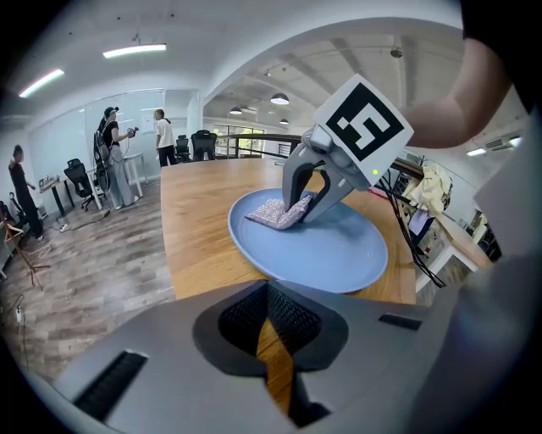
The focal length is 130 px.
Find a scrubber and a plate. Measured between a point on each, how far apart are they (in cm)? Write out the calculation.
Scrubber: pixel (273, 212), depth ~ 22.1 cm
Plate: pixel (339, 250), depth ~ 17.8 cm
Difference across the image ~ 11.6 cm
Depth difference = 22.1 - 17.8 = 4.3 cm
Distance = sqrt(difference across the image**2 + depth difference**2) = sqrt(11.6**2 + 4.3**2) = 12.4 cm
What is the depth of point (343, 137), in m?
0.104
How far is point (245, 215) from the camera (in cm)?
22.7
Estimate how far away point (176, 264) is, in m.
0.136
